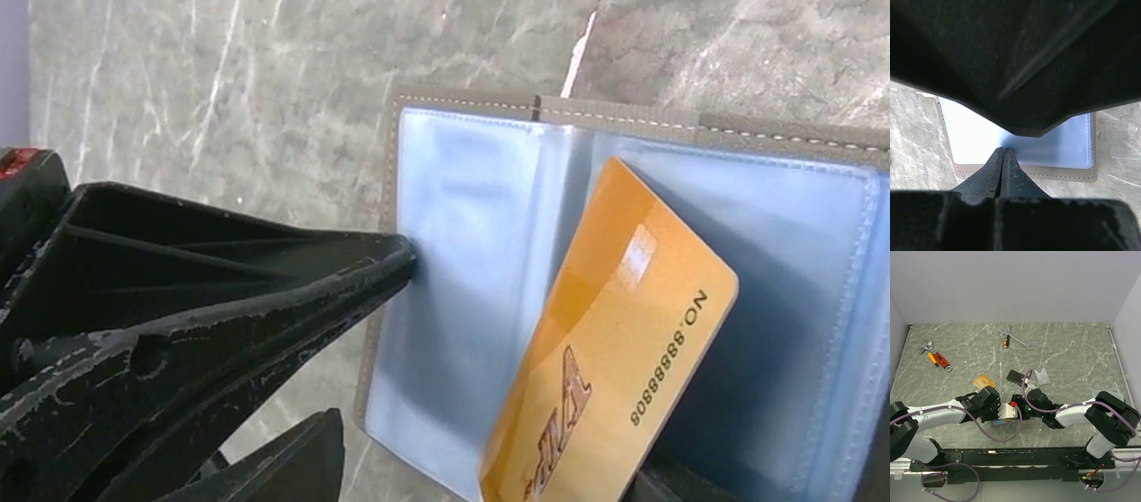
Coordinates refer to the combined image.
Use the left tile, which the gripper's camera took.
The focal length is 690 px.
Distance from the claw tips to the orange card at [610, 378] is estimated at 4.0 centimeters.
